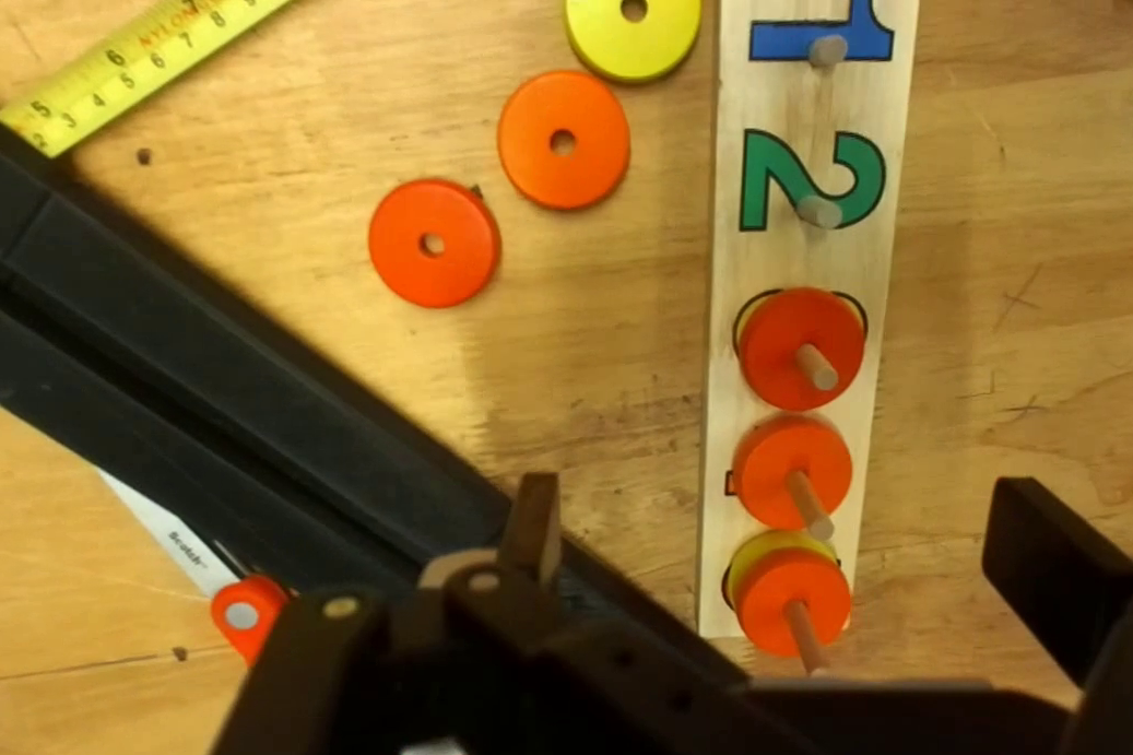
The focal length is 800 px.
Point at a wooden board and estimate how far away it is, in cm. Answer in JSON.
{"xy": [798, 260], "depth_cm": 23.5}
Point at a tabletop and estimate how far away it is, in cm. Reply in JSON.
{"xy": [1082, 250], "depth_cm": 25.2}
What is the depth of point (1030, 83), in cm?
23.3
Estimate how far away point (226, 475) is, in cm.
23.9
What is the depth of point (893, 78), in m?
0.219
